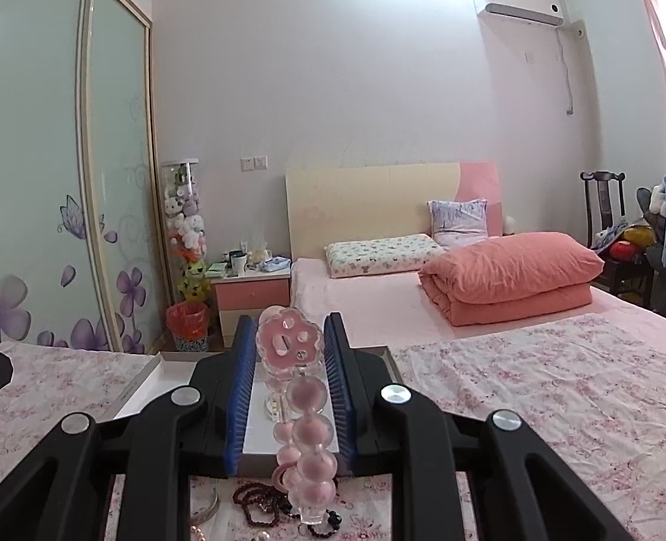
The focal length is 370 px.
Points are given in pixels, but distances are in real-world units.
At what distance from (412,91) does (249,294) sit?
5.641ft

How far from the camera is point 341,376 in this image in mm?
91

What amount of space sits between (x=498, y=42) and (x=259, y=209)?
222.4 centimetres

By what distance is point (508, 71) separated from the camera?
228.4 centimetres

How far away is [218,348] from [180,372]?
181.3 cm

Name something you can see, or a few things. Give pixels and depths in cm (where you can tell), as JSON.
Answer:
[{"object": "loose pearl", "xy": [262, 538], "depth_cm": 22.5}, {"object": "dark red bead bracelet", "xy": [262, 499]}, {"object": "pink bead bracelet", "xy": [307, 442]}]

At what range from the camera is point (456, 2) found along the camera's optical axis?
212.7 centimetres

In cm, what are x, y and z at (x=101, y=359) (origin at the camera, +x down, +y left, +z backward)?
(16.1, 37.9, -51.5)

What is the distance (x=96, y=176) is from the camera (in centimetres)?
147.9

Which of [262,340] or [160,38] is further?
[160,38]

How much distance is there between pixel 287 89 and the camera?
7.209 ft

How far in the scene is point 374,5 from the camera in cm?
209.8

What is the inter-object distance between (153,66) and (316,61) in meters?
1.153

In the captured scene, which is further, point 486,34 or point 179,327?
point 486,34

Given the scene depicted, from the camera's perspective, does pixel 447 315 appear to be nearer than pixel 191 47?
Yes

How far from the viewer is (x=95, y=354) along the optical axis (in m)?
0.533

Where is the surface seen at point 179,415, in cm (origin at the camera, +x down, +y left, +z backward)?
(3.2, 3.2, -7.0)

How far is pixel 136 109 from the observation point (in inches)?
75.07
